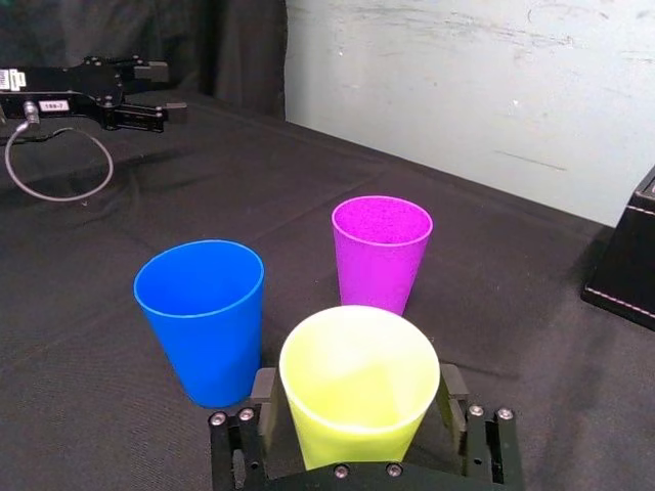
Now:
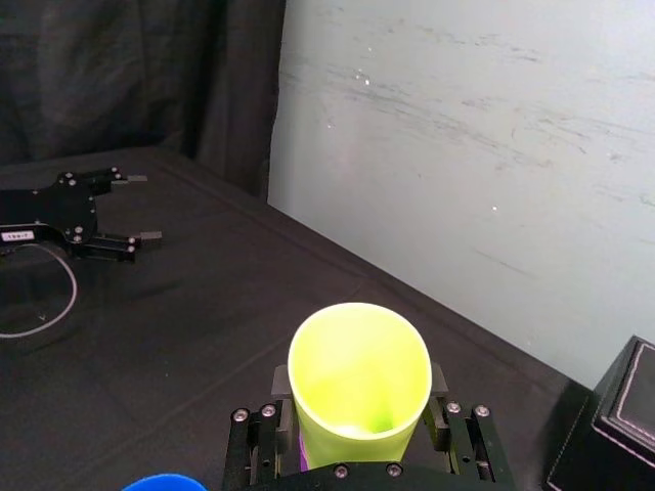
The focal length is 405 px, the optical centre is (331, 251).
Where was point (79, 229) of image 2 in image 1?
[109, 97]
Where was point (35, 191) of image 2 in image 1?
[64, 69]
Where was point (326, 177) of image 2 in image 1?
[342, 107]
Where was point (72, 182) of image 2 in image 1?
[98, 63]
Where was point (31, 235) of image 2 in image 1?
[65, 106]
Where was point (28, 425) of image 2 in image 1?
[81, 270]
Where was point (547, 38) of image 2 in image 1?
out of view
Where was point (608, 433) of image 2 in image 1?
[643, 207]
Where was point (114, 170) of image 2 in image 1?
[135, 57]
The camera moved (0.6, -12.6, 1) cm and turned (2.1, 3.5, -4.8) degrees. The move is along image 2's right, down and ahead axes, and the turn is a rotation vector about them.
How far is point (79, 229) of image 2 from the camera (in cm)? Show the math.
In image 1: (109, 97)
Lens distortion: small
Without the rotation = (109, 97) rotated by (-2.1, -3.5, 4.8) degrees = (93, 89)
Disparity in y = 89 - 229 = -140 px
Pixels from centre = 89 - 251 = -162 px
Depth = (focal length · move down - pixels from centre · move ahead) / disparity = (405 · (-12.6) - (-162) · 1) / (-140) = (-5103 - (-162)) / (-140) = -4941 / (-140) = 35.3 cm
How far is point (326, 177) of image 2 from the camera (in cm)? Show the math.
In image 1: (342, 107)
Lens distortion: small
Without the rotation = (342, 107) rotated by (-2.1, -3.5, 4.8) degrees = (329, 124)
Disparity in y = 124 - 177 = -53 px
Pixels from centre = 124 - 251 = -127 px
Depth = (focal length · move down - pixels from centre · move ahead) / disparity = (405 · (-12.6) - (-127) · 1) / (-53) = (-5103 - (-127)) / (-53) = -4976 / (-53) = 93.9 cm
